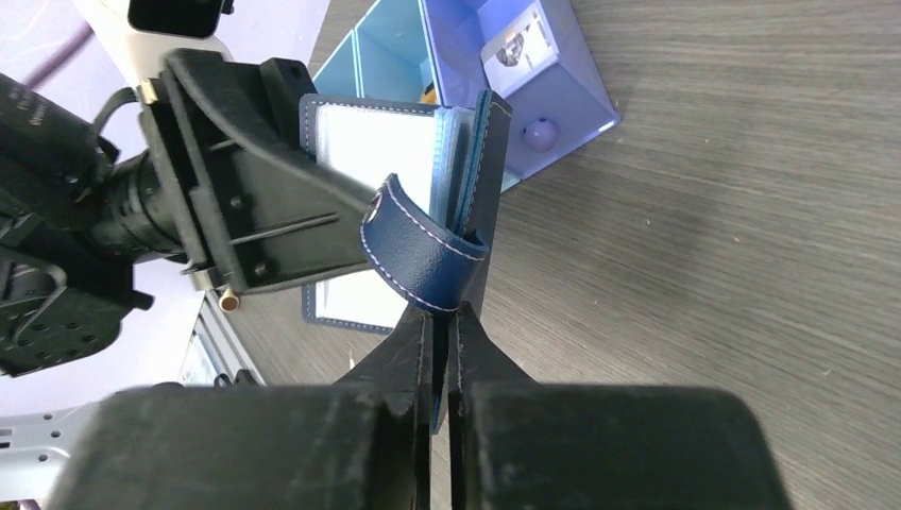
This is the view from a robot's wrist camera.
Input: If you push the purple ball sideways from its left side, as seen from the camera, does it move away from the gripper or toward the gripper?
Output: away from the gripper
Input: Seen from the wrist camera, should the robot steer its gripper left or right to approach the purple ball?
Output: right
